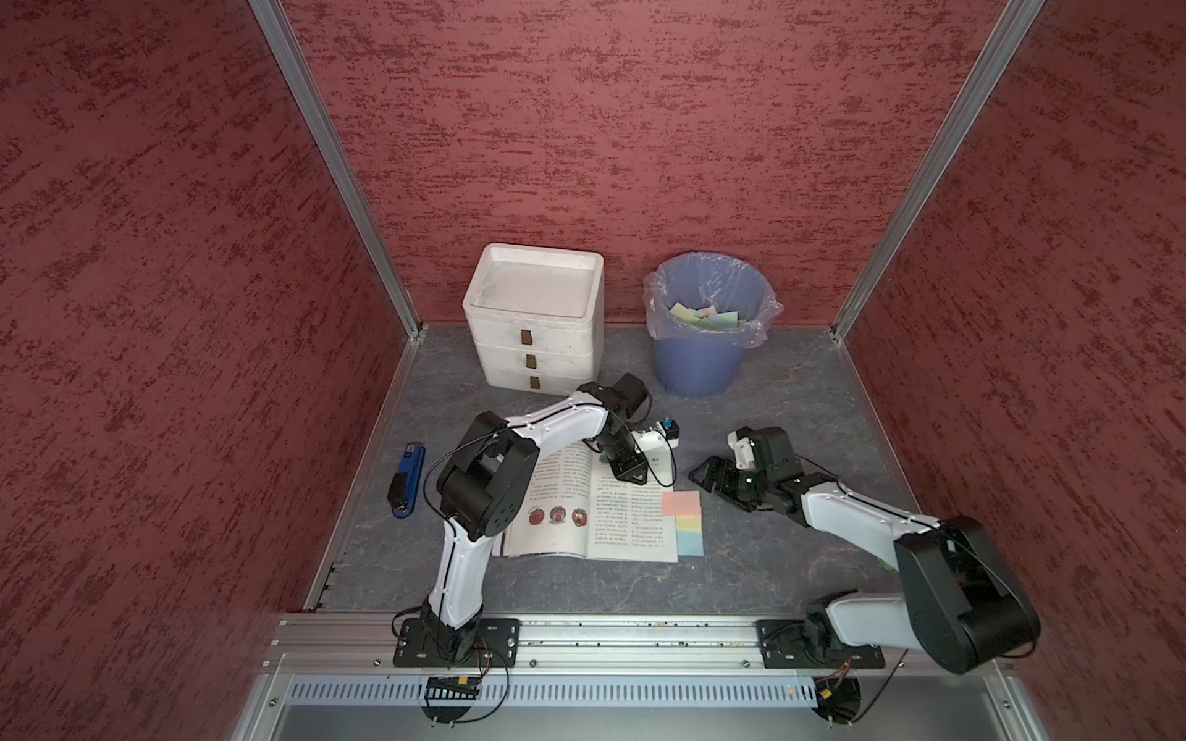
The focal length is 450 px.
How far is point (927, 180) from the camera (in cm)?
92.1
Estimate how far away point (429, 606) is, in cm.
64.6
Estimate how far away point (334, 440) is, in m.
0.919
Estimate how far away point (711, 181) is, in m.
0.941
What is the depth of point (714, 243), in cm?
106.4
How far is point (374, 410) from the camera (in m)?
1.090
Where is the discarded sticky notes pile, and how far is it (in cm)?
(706, 315), 106.1 cm
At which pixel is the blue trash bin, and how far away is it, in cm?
(698, 362), 98.3 cm
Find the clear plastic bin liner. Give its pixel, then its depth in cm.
(697, 296), 106.3 cm
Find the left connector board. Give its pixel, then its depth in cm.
(437, 688), 73.6 cm
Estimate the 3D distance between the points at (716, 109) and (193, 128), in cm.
81.1
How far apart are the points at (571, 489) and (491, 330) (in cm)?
36.8
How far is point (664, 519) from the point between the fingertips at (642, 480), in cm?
8.7
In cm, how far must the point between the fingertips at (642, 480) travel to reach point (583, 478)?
11.9
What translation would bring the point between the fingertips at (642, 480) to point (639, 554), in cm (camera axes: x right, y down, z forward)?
-1.0, 12.7, -5.5
